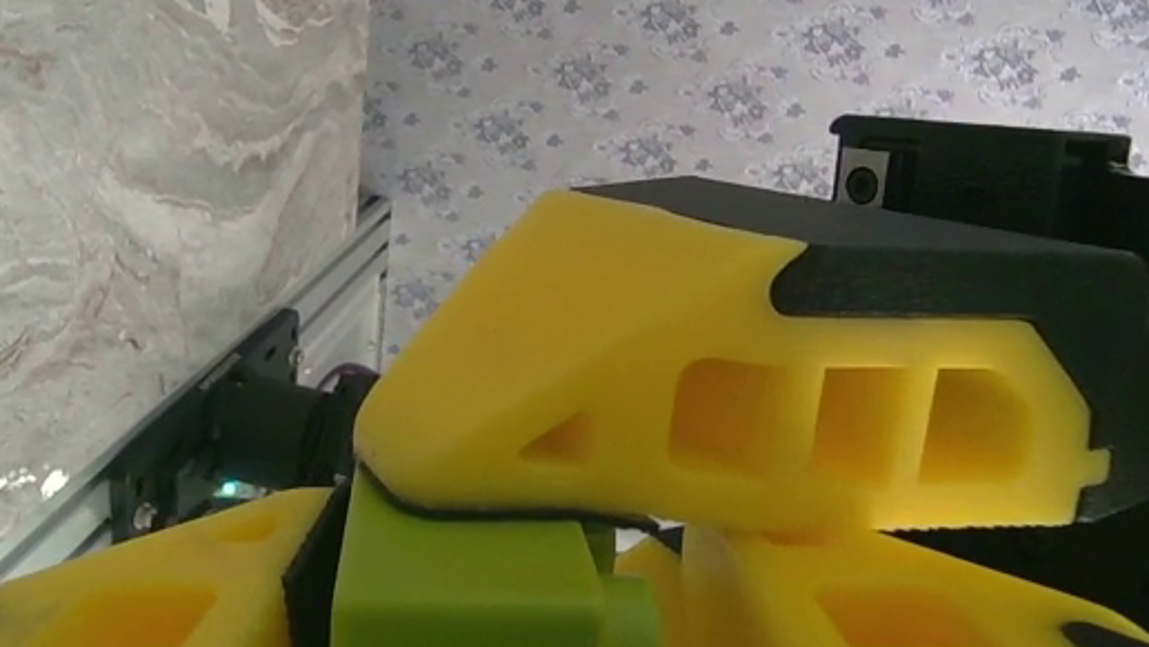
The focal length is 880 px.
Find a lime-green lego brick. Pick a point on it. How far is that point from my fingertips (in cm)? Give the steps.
Where the fingertips would meet: at (516, 534), depth: about 9.3 cm
Lime-green lego brick: at (476, 628), depth: about 6.0 cm
Forward = object depth - fingertip depth = 6.0 - 9.3 = -3.3 cm
Right of the fingertips: about -0.3 cm
Down from the fingertips: about -0.6 cm
Straight-line distance = sqrt(forward^2 + right^2 + down^2) = sqrt((-3.3)^2 + (-0.3)^2 + (-0.6)^2) = 3.4 cm
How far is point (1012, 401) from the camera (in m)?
0.080
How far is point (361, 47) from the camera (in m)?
0.667
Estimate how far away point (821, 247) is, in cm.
7.3
